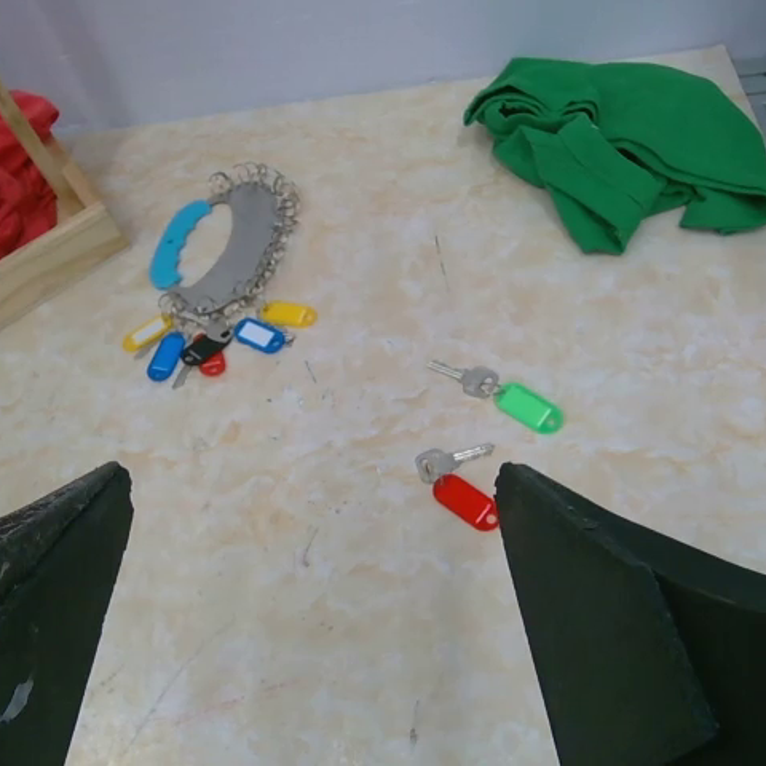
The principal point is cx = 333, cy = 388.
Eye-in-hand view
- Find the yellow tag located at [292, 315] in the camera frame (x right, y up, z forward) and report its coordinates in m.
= -0.034, 0.061, 0.523
